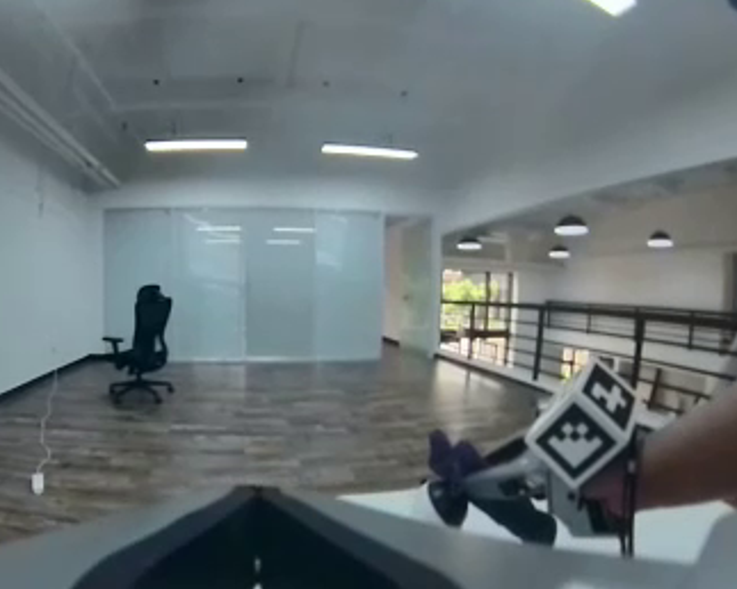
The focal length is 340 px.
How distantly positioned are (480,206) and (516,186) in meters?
0.655

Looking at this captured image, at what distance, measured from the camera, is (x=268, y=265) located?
4.475 meters

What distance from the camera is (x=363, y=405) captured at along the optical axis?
3.035 metres

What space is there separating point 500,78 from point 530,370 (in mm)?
3304

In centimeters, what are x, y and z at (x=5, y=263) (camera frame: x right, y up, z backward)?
(-306.7, 36.3, -191.0)

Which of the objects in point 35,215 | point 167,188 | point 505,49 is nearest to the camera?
point 35,215

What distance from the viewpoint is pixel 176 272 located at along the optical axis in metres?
4.028

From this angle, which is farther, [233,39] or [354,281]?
[354,281]

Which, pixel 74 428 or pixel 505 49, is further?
pixel 505 49

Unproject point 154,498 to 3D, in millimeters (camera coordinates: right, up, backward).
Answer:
(-986, -1021, -1285)

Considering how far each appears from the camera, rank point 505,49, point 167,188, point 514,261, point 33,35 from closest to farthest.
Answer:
point 33,35, point 505,49, point 167,188, point 514,261

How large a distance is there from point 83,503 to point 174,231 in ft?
12.204

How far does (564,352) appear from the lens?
401.9 centimetres

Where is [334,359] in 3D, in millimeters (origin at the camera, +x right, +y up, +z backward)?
(-449, -900, -4776)

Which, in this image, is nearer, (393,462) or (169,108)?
(393,462)

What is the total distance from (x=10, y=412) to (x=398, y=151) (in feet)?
15.319

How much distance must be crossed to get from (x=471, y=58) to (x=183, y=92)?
3127mm

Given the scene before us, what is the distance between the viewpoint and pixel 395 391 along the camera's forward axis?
3.547m

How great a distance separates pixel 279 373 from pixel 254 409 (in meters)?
1.163

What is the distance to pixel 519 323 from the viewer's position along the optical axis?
4.366 metres

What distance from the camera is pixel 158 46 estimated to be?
250.2 centimetres

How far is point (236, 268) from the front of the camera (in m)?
4.318

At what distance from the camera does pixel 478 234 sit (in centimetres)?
509.8
